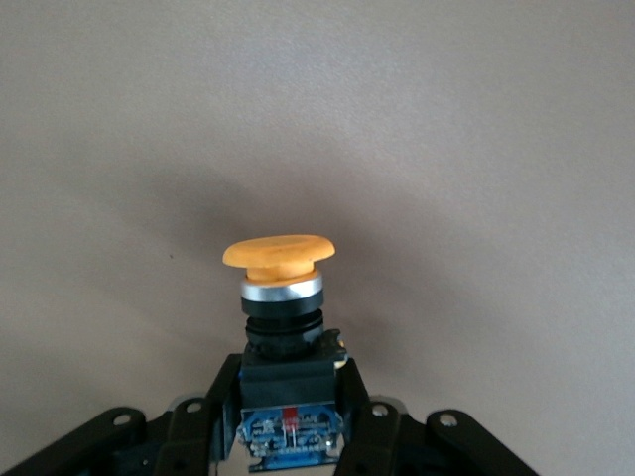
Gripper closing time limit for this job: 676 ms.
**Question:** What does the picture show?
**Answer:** An orange-yellow mushroom-style push button on a black base with a blue part below sits between two black gripper arms, against a plain greyish surface.

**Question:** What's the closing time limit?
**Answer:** 676 ms

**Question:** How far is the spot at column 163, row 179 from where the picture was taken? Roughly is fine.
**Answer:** 0.17 meters

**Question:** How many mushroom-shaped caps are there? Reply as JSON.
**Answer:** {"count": 1}

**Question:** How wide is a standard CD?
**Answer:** A standard CD is 12 centimetres across.

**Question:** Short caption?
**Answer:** Push button between gripper arms

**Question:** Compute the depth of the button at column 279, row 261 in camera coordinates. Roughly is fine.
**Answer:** 0.13 meters

